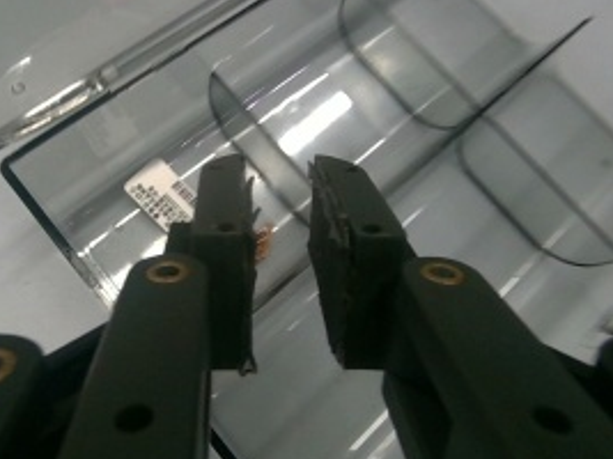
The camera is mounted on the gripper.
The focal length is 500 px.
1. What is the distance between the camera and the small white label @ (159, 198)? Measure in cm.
~15.0 centimeters
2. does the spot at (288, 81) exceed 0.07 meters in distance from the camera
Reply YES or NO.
YES
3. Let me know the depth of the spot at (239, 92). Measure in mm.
~163 millimeters
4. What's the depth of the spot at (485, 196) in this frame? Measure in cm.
~18.1 centimeters
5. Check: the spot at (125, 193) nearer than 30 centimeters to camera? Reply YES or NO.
YES
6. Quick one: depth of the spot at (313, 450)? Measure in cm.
~14.6 centimeters
